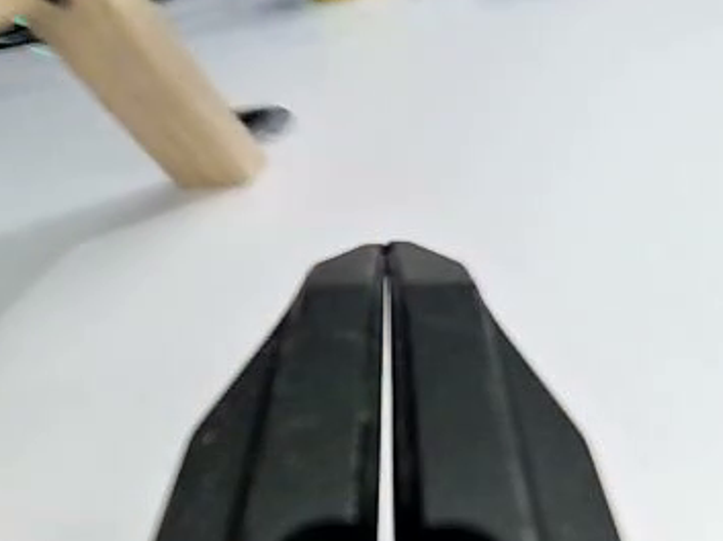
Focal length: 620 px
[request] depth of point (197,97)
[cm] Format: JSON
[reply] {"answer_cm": 23.4}
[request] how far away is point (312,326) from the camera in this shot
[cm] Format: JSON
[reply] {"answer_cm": 7.4}
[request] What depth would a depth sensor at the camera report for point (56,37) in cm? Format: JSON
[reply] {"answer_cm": 21.6}
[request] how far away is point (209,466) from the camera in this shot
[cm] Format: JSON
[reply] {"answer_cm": 6.3}
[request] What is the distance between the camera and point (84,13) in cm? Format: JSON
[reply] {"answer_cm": 20.6}
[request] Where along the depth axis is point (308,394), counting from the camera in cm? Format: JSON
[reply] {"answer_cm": 6.6}
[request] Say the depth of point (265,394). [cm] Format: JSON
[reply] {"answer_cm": 6.8}
